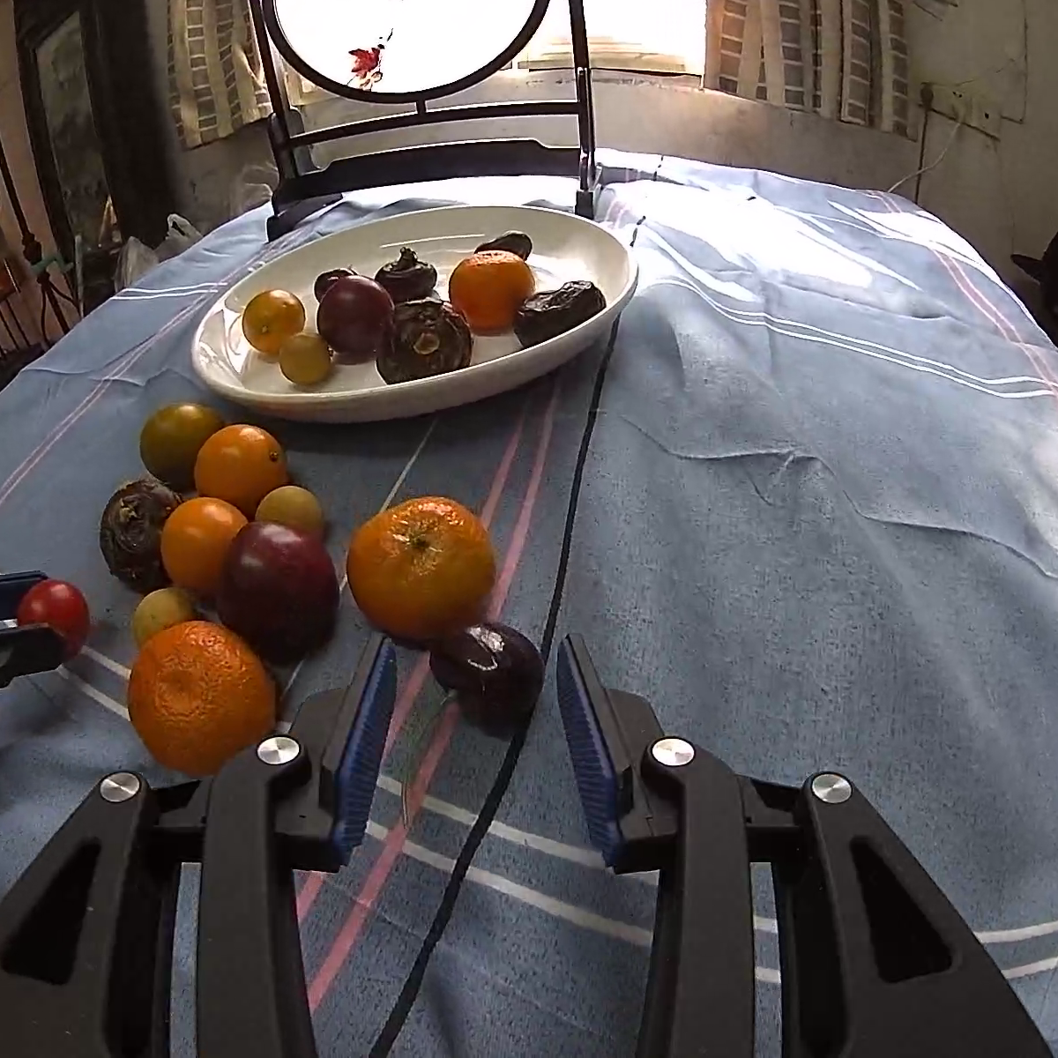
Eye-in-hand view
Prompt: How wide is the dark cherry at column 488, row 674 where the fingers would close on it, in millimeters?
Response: ~23 millimeters.

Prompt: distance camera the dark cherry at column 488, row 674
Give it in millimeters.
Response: ~129 millimeters.

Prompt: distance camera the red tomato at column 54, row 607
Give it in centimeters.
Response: ~14.5 centimeters.

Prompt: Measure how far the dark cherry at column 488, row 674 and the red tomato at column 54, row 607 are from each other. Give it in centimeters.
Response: ~15.1 centimeters.

